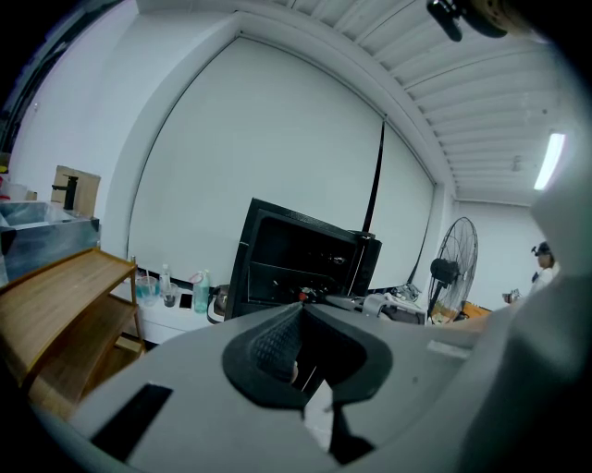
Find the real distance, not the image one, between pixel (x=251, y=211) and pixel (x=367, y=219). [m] 1.19
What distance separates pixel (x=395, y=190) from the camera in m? 1.35
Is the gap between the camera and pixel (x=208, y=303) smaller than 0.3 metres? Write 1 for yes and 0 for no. 0
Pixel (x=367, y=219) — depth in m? 1.22
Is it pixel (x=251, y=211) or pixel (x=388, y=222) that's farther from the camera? pixel (x=388, y=222)
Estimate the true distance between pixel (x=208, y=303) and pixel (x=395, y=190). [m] 2.00
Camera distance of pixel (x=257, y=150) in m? 0.78
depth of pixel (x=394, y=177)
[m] 1.33
